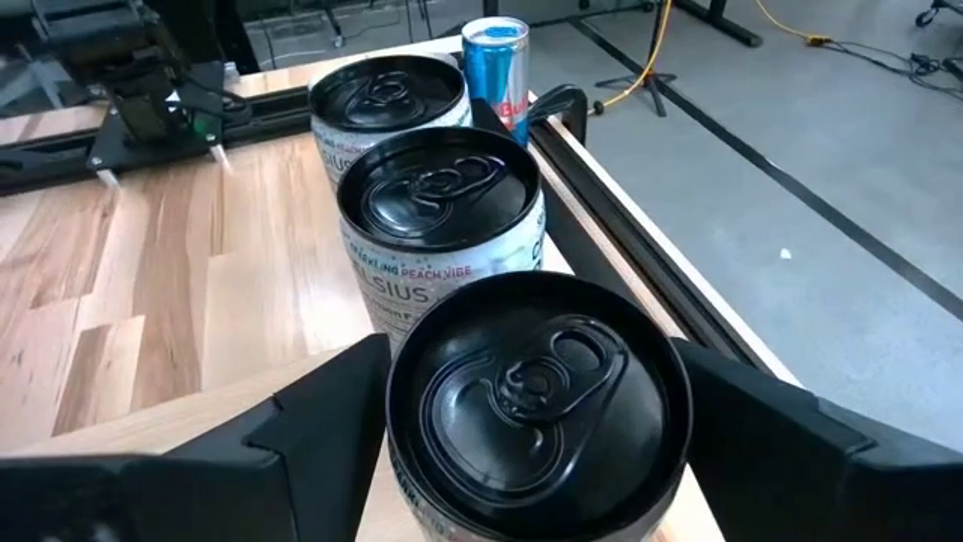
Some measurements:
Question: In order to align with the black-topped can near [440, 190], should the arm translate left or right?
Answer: The black-topped can near [440, 190] lies to the gripper's left.

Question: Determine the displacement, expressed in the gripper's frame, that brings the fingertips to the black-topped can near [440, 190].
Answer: Using the gripper's own axes, the move from the fingertips to the black-topped can near [440, 190] is 2.5 cm to the left, 2.9 cm up and 3.8 cm forward.

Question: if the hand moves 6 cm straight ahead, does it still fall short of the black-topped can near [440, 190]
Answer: Nope.

